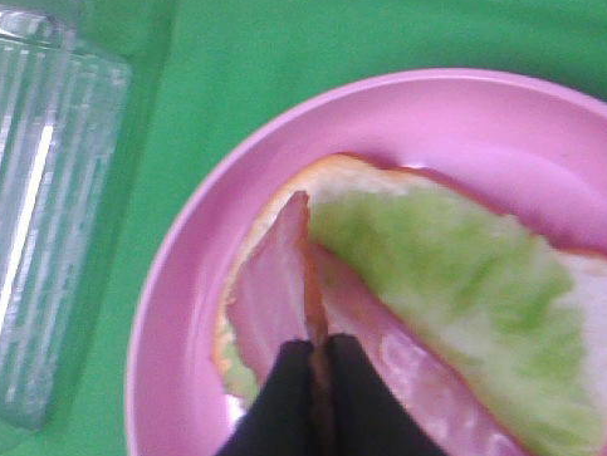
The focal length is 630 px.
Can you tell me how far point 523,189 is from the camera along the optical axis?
0.201 meters

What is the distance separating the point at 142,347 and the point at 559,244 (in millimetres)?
146

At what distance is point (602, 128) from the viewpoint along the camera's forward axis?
0.583 ft

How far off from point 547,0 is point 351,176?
3.47 inches

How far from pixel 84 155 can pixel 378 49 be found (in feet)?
0.454

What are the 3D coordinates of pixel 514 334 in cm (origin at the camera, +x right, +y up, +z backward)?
(6.3, -3.2, -18.8)

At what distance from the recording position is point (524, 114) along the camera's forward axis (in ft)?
0.631

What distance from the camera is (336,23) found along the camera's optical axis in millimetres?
239

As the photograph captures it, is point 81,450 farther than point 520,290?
Yes

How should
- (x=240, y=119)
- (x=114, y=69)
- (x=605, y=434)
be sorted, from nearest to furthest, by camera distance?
(x=605, y=434) < (x=240, y=119) < (x=114, y=69)

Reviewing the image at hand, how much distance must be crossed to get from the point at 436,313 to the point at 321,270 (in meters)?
0.038

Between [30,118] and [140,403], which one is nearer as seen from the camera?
[140,403]

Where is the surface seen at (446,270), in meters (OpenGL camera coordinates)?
(0.044, -0.013, -0.194)

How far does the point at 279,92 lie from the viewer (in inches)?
9.72

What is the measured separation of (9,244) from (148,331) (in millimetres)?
65

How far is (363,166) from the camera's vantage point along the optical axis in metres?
0.208

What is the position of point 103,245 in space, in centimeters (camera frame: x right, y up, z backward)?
(-8.8, -0.8, -27.7)

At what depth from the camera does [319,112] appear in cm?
21.0

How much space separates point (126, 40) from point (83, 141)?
0.158 feet

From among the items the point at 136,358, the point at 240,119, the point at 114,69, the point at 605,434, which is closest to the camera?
the point at 605,434

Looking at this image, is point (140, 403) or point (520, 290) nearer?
point (520, 290)

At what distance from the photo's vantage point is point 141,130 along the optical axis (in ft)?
0.892

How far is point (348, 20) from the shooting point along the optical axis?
0.237m
